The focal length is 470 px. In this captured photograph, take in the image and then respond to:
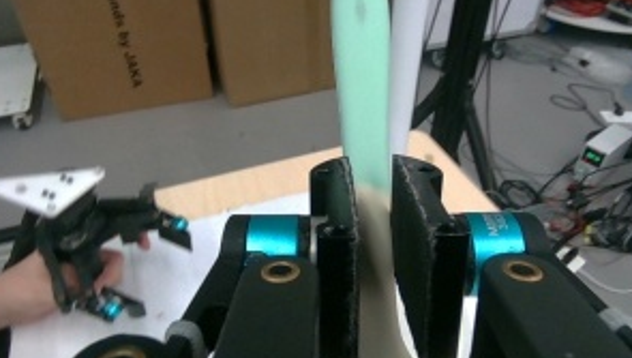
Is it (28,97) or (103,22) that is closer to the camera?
(103,22)

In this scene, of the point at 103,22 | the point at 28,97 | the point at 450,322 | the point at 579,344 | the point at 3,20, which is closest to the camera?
the point at 579,344

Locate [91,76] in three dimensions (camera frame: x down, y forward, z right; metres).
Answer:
(-0.394, 1.791, -0.861)

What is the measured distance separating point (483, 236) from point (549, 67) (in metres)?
2.493

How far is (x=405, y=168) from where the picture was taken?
98 millimetres

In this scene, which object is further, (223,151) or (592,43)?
(592,43)

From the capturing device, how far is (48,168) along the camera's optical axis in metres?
1.668

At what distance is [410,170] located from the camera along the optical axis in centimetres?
9.7

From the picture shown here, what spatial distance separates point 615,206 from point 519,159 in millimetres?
357

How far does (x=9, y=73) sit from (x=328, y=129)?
1428 mm

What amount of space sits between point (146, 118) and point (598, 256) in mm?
1697

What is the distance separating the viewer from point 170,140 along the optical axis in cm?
178.5

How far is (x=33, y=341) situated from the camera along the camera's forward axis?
1.536 ft

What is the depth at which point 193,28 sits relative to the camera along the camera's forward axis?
1814 millimetres

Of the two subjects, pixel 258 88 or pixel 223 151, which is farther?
pixel 258 88

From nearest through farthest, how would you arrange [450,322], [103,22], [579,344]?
[579,344] < [450,322] < [103,22]

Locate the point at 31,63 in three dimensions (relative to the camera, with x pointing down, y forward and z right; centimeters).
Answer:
(-52.2, 210.8, -128.5)

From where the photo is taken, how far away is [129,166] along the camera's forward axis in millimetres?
1675

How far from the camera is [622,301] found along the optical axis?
126.5 cm

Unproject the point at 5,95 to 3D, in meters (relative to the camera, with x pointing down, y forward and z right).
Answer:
(-0.338, 1.892, -1.257)

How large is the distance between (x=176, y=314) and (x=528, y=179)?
1454 mm

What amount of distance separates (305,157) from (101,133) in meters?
1.377

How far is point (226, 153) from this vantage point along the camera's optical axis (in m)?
1.728
